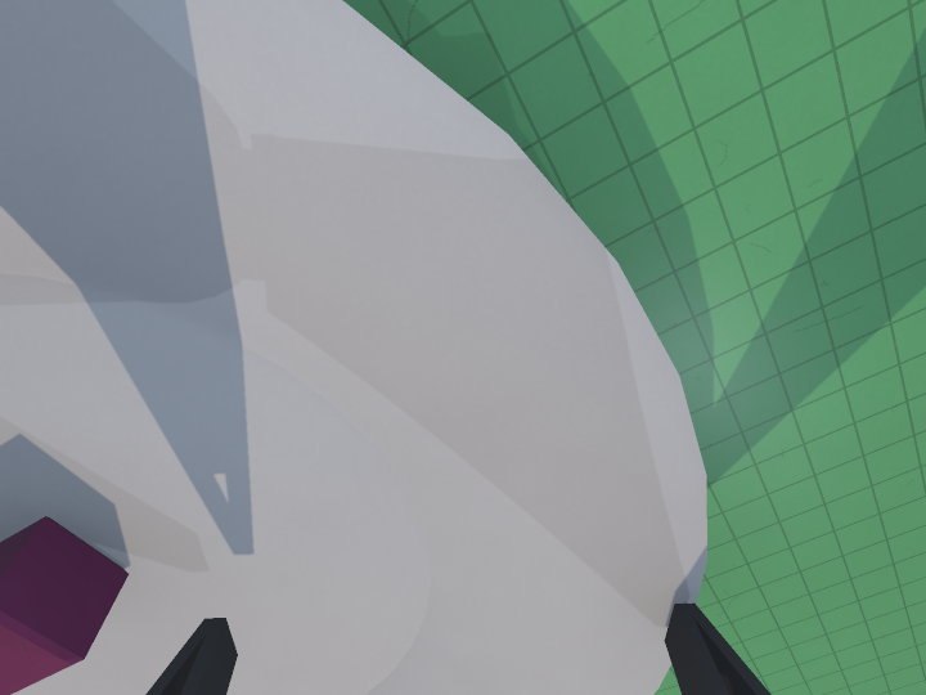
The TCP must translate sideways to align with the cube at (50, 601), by 7.5 centimeters to the left.
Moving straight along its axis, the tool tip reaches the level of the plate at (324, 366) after 1.1 centimeters.
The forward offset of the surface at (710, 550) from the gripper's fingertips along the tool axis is 2.0 centimeters.
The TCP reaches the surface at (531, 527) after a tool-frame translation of 1.6 centimeters to the right, 2.1 centimeters up and 0.8 centimeters forward.
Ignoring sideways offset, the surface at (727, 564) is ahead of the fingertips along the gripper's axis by 2.0 centimeters.
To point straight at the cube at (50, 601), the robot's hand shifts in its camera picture up.
